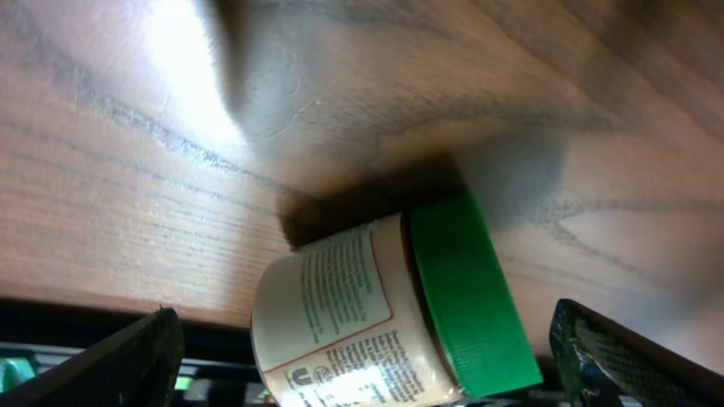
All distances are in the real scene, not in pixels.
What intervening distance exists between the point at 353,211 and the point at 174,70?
79 millimetres

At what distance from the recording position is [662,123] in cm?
12.3

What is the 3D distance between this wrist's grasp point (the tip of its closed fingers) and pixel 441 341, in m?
0.029

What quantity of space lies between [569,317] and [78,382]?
0.333ft

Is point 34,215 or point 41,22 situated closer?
point 41,22

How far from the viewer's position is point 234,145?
11.9 cm

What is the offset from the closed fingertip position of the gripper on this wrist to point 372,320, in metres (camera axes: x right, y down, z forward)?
(0.005, 0.001, 0.017)

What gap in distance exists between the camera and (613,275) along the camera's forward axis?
203 millimetres

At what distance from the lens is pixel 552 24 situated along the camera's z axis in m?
0.096

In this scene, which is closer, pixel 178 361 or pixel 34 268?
pixel 178 361

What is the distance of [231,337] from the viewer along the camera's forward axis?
22.4 cm

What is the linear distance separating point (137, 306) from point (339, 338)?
14.0 centimetres

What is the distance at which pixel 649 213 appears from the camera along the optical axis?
0.530 ft

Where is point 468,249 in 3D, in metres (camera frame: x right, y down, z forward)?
(0.034, 0.015, 0.113)

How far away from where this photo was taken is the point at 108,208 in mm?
138

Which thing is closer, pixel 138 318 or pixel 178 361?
pixel 178 361

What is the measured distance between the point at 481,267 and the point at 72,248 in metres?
0.164

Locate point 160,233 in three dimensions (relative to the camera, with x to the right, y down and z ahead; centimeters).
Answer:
(-8.2, 1.3, 15.1)

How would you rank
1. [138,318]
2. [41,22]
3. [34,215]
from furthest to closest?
[138,318] → [34,215] → [41,22]

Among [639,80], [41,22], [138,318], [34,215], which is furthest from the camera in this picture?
[138,318]

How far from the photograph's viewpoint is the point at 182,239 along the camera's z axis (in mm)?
154

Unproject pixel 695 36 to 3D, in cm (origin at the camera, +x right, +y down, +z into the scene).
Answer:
(9.3, -4.6, 10.1)

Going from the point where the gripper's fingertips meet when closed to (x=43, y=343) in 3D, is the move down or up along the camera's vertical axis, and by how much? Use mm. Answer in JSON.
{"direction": "down", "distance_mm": 37}

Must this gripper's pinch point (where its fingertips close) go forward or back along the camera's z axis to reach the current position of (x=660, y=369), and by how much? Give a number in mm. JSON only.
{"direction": "back", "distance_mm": 33}

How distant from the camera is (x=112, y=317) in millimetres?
202

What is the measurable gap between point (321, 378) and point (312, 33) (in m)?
0.101
